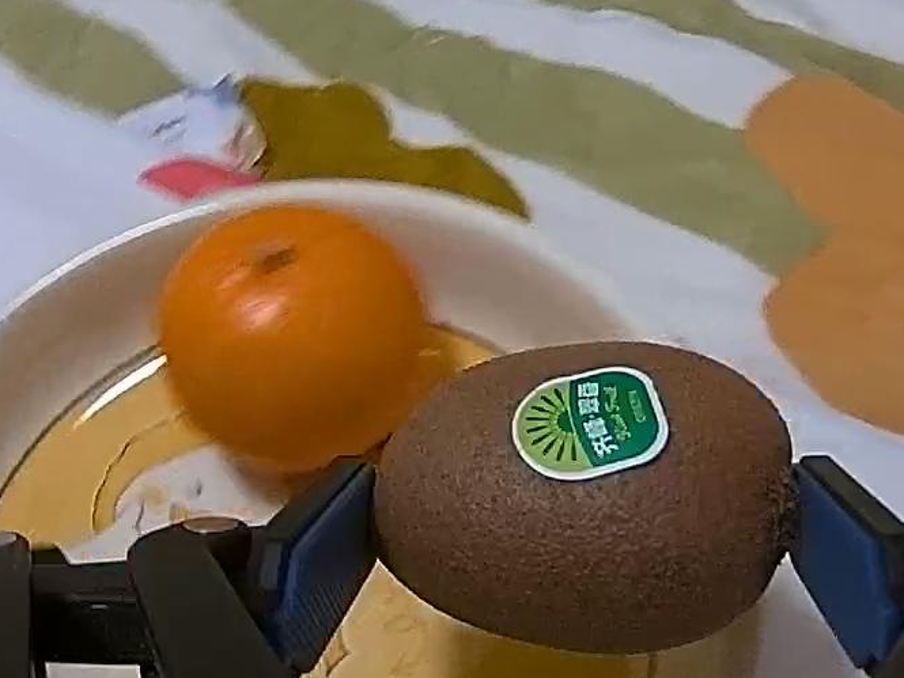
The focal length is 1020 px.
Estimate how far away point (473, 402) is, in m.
0.129
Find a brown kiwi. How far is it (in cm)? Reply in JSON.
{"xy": [624, 561], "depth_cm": 11.5}
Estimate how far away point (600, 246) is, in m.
0.501
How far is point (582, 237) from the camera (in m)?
0.506
